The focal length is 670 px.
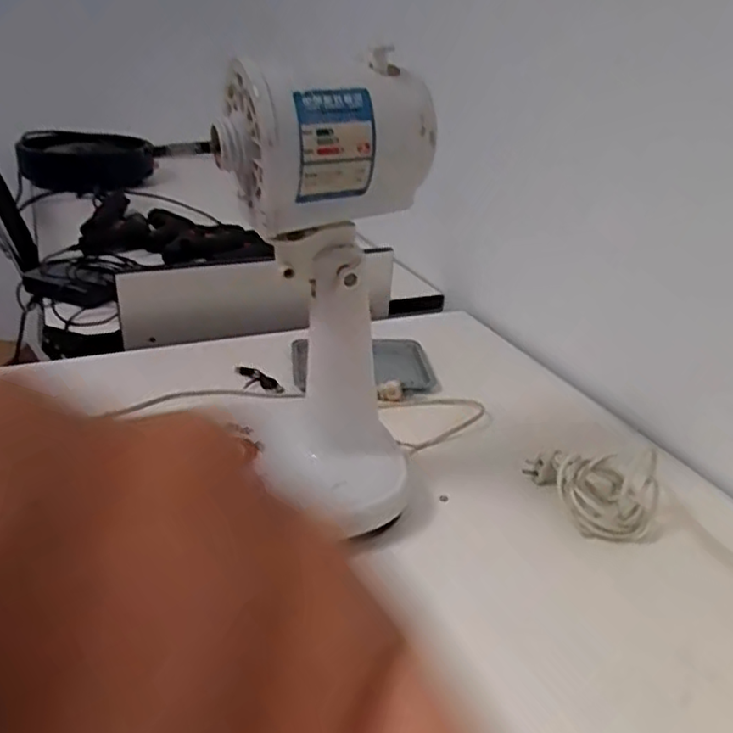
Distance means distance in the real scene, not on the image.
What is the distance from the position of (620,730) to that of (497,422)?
34.8cm

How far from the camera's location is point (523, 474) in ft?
2.071

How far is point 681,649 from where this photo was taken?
48.0cm

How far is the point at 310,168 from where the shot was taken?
1.413ft

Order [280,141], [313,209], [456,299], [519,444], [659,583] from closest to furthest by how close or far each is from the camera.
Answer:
[280,141], [313,209], [659,583], [519,444], [456,299]

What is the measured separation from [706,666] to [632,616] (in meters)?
0.056

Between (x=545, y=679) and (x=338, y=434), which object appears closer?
(x=545, y=679)

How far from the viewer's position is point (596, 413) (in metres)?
0.655

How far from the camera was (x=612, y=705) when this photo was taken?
0.417m

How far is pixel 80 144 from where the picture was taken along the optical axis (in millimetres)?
1573

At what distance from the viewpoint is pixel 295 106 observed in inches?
16.33

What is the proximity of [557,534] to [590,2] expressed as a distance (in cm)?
111.9

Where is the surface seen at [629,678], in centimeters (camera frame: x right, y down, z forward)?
(17.3, 20.6, 44.1)

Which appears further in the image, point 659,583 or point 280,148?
point 659,583

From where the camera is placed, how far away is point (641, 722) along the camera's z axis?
41.2 centimetres

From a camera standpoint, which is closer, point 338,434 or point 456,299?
point 338,434

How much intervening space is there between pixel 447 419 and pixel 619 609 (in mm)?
264

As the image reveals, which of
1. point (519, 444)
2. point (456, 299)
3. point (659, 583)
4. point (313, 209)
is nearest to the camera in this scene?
point (313, 209)

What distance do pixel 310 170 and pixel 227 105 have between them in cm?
7.4

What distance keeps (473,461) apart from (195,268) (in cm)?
46.6

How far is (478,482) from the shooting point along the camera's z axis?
2.052 feet

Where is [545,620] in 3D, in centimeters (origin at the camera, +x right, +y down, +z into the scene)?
(12.6, 17.8, 46.9)

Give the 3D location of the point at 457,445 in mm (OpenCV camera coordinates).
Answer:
(92, 80, 677)
